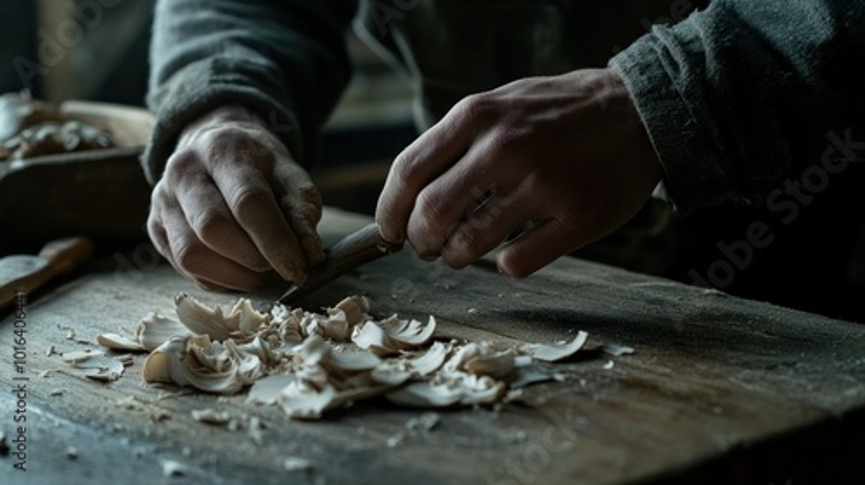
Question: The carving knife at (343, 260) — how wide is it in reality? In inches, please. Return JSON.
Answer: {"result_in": 0.7}

